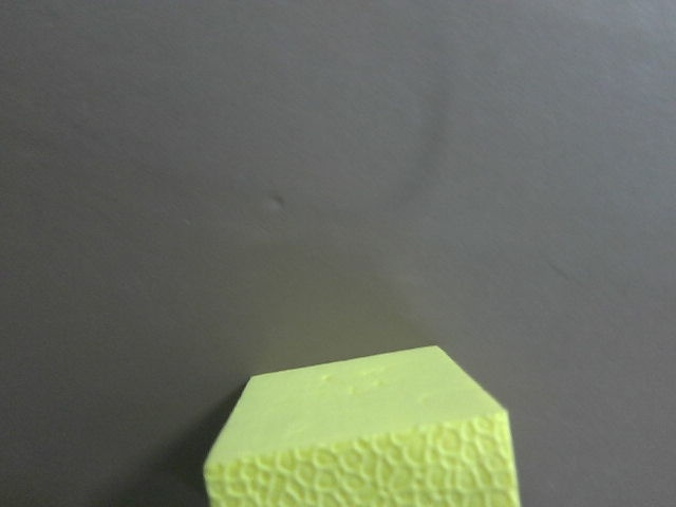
Q: How far from the camera would you say pixel column 247, row 39 is in centimeters?
A: 15.3 centimetres
Q: Let me know whether the yellow-green block at column 370, row 445 is farther from the camera than 5.3 centimetres.
A: yep
Q: In this picture, how far from the camera is pixel column 518, row 149 in centimeters?
A: 15.7 centimetres
Q: How far does pixel column 470, row 319 lie from the point of view of this shot in centimeters?
A: 15.9 centimetres
Q: Compute the depth of pixel column 588, row 150 in camera coordinates. Answer in centimeters.
A: 15.8 centimetres
Q: Tell me how far into the scene pixel column 571, row 418 sits, measured from the camera. Answer in centimeters.
A: 16.1 centimetres
